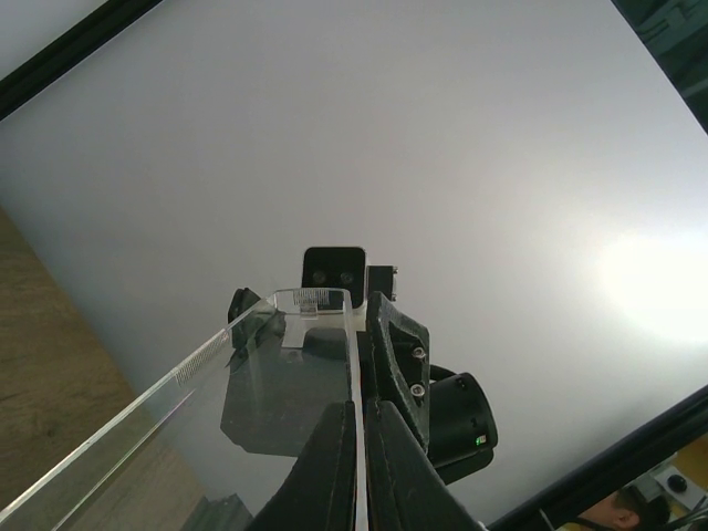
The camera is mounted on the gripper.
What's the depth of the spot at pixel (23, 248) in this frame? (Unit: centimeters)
Around 62.3 centimeters
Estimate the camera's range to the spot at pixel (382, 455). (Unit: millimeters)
Around 67 millimeters
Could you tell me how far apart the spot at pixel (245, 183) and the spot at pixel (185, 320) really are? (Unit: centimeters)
Around 23.9 centimeters
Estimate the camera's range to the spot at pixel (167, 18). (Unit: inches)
Around 27.1 inches
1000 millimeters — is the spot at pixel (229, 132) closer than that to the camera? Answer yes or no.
Yes
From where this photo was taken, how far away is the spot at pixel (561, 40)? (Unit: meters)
Around 0.681 meters
